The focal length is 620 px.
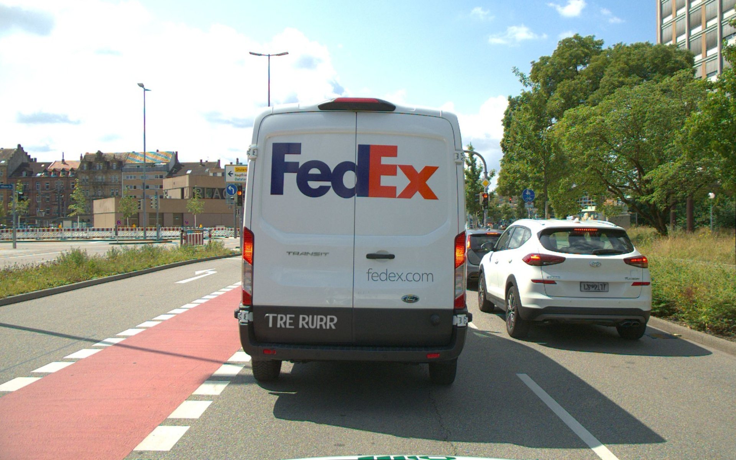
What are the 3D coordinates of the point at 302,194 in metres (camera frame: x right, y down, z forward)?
(-0.61, -0.26, 5.21)

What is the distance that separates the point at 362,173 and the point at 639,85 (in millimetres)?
31367

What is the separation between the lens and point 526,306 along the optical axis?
8.36m

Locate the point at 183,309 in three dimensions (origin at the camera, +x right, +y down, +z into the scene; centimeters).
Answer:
(-342, 141, 1107)

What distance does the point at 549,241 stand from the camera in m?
8.27

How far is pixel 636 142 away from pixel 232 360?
28677 millimetres

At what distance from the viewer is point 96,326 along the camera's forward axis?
9055 millimetres

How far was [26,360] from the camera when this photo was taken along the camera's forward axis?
6850 millimetres

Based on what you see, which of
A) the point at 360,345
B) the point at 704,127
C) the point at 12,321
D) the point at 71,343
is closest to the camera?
the point at 360,345

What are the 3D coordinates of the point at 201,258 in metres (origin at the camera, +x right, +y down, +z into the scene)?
(-6.60, 1.17, 23.62)

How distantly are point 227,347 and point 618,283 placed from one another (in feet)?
16.7

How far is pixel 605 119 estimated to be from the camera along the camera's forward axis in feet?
101

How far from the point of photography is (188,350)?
7439 millimetres

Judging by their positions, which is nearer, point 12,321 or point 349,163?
point 349,163

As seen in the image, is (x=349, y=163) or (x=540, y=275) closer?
(x=349, y=163)

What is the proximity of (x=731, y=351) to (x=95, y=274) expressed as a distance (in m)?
14.1

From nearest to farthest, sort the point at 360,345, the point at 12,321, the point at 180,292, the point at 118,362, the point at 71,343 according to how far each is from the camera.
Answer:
the point at 360,345, the point at 118,362, the point at 71,343, the point at 12,321, the point at 180,292

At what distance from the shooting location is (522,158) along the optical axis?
19.6 m

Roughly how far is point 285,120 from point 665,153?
88.2 feet

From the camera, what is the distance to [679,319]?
1006 cm

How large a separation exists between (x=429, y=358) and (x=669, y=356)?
13.7ft

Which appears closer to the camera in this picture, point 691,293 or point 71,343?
point 71,343

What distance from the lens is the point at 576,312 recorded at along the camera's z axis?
807 cm
